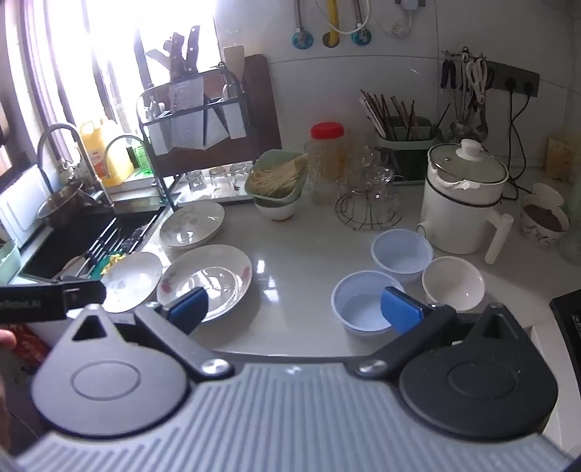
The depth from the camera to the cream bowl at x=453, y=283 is 43.8 centimeters.
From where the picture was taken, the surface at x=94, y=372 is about 4.2 centimeters away.
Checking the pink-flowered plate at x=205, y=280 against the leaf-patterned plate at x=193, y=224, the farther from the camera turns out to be the leaf-patterned plate.
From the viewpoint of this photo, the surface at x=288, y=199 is 58.6 centimeters away.
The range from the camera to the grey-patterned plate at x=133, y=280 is 55.6 centimeters.
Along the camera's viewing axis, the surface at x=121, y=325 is 7.1 centimeters out.
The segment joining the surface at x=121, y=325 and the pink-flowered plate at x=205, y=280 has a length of 49.0 centimeters.
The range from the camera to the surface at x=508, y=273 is 42.8 centimeters.
